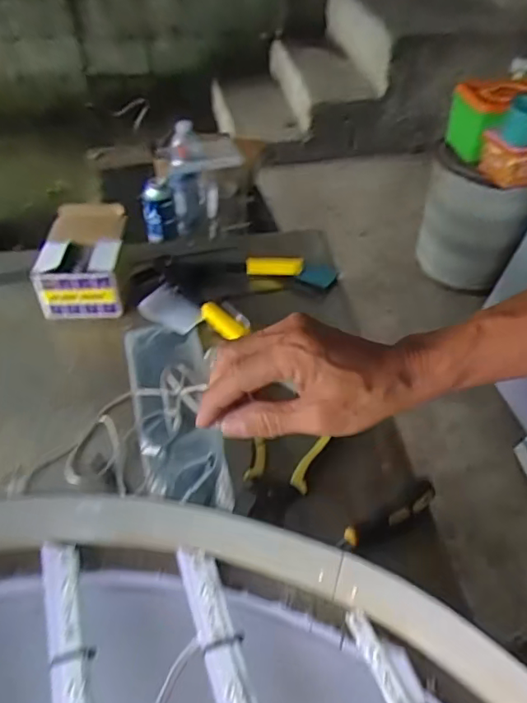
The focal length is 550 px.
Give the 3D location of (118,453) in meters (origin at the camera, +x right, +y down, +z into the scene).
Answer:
(-0.170, 0.120, 0.644)

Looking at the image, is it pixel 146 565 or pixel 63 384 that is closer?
pixel 146 565

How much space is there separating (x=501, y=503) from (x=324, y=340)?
1.344m

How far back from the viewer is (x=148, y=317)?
0.788m

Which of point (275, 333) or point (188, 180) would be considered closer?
point (275, 333)

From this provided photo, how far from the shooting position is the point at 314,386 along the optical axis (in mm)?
336

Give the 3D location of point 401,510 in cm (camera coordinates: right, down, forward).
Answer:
(14.1, 16.3, 56.2)

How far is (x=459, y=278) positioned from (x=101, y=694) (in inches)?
74.50

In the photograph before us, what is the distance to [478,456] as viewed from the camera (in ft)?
5.082

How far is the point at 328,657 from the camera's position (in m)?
0.481

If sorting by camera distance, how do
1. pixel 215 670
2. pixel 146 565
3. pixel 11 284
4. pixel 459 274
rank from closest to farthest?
pixel 215 670
pixel 146 565
pixel 11 284
pixel 459 274

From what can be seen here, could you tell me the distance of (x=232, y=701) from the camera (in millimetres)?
379

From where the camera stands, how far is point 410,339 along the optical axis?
1.232 ft

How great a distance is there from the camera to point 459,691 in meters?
0.399

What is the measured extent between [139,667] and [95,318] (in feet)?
1.548

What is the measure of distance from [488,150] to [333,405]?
1714 mm

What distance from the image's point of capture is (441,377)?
35.3 centimetres

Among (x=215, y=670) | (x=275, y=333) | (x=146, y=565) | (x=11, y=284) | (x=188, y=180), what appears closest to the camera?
(x=275, y=333)

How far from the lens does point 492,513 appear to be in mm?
1451

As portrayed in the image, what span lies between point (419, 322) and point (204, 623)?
1888 millimetres

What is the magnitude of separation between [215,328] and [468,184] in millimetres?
1385

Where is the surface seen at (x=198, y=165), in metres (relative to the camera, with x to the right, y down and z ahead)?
(-0.133, -0.376, 1.114)

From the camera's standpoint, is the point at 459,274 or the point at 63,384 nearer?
the point at 63,384
